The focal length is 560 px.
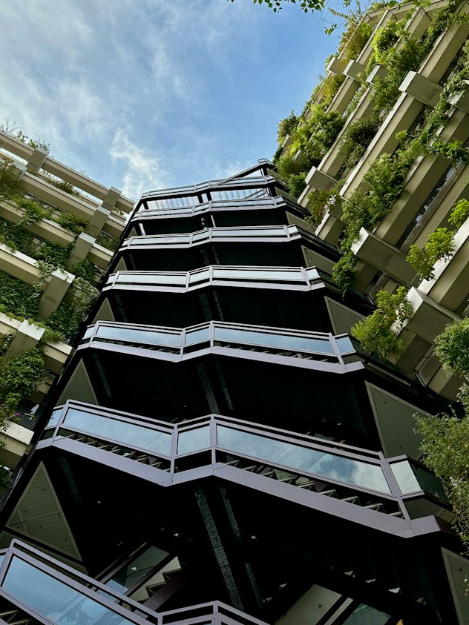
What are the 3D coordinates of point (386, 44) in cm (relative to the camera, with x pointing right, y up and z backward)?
(676, 1190, -2442)

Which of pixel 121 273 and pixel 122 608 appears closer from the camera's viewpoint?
pixel 122 608

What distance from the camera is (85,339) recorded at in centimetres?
1739

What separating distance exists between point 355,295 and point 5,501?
11733mm

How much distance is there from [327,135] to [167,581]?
22.6 meters

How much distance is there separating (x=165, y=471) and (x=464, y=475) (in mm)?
5070

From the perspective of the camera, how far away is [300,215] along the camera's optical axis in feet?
85.7

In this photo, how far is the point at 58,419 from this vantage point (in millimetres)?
13787

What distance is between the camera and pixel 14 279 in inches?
861

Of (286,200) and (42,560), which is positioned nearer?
(42,560)

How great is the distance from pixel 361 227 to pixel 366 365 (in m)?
8.03

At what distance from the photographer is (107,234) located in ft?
98.9

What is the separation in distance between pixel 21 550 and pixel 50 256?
17.3 metres

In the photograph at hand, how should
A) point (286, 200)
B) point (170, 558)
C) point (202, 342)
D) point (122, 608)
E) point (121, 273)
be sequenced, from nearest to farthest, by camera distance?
point (122, 608) → point (170, 558) → point (202, 342) → point (121, 273) → point (286, 200)

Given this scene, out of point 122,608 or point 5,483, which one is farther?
point 5,483

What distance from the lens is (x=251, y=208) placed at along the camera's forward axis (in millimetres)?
25232

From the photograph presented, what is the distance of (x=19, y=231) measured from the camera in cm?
2500

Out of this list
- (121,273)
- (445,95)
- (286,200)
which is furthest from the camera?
(286,200)

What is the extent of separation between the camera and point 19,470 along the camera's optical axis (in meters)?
14.6

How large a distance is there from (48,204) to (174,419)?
17403mm

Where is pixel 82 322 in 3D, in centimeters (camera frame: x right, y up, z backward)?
(-610, -38, -2219)

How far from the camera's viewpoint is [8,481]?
15.0 m

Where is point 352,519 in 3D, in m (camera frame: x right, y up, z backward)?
(1.71, -3.00, -8.84)
